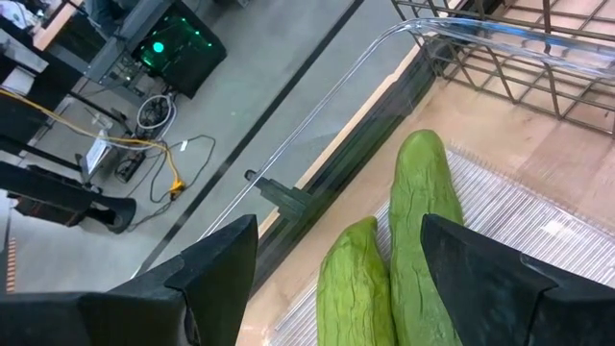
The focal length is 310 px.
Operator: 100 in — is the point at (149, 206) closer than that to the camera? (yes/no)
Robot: Yes.
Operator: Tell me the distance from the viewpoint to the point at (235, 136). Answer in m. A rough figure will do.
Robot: The depth is 1.87 m.
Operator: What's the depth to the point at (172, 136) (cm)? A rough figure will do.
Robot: The camera is 229 cm from the point at (172, 136).
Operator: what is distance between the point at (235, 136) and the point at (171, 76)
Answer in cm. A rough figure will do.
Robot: roughly 84 cm
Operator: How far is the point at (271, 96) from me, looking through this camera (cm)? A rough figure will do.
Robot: Roughly 185 cm from the viewpoint.
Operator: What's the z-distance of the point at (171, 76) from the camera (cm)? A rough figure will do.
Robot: Somewhere near 225 cm.
